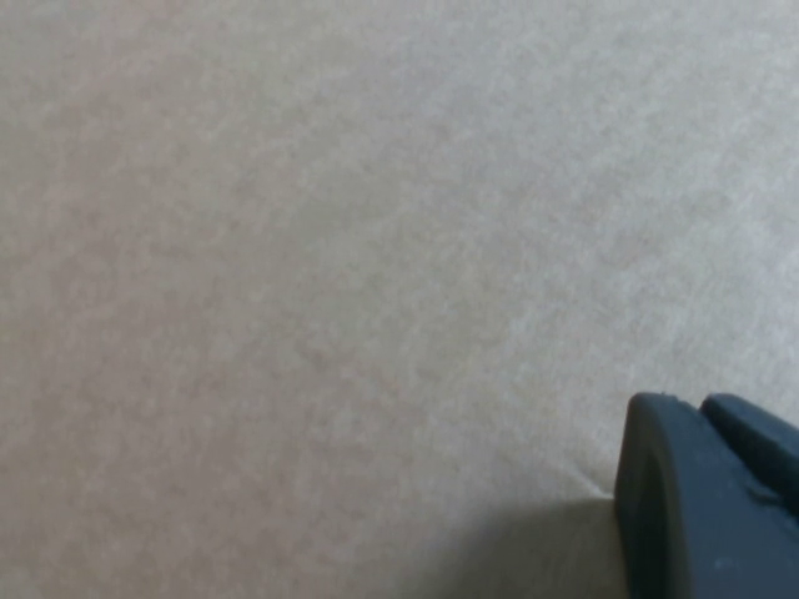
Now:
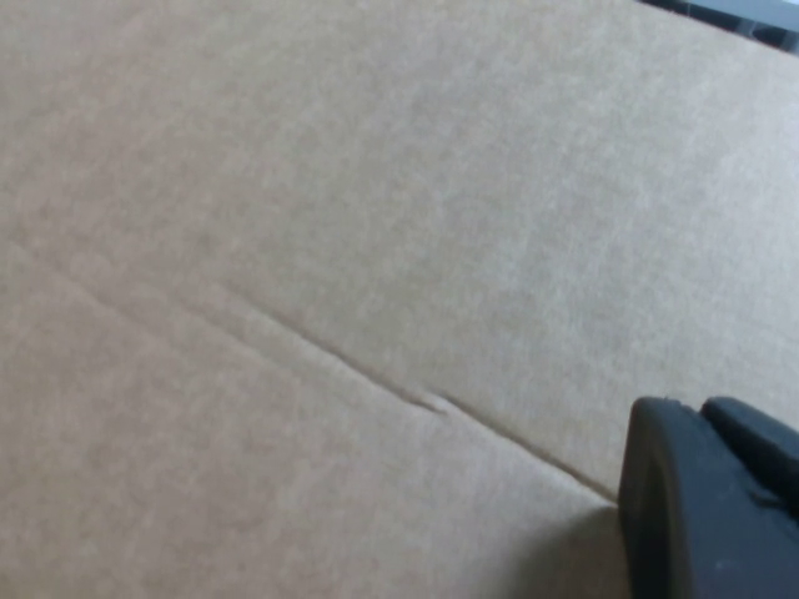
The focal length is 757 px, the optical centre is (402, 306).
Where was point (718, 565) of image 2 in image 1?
on the gripper
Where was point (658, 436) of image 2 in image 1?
on the gripper
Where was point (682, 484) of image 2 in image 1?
on the gripper
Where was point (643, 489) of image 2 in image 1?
on the gripper
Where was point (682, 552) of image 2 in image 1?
on the gripper
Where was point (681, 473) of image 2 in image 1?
on the gripper
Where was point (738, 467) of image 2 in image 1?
on the gripper
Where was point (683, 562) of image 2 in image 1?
on the gripper
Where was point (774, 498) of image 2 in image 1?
on the gripper
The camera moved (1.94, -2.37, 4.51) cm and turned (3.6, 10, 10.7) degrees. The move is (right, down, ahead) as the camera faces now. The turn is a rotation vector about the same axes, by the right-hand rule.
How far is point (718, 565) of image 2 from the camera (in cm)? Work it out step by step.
Same point in image 1: it moves with the camera, so can't triangulate
Depth by eye: about 7.6 cm
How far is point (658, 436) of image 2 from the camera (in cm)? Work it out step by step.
Same point in image 1: it moves with the camera, so can't triangulate
Depth by eye: about 10.6 cm
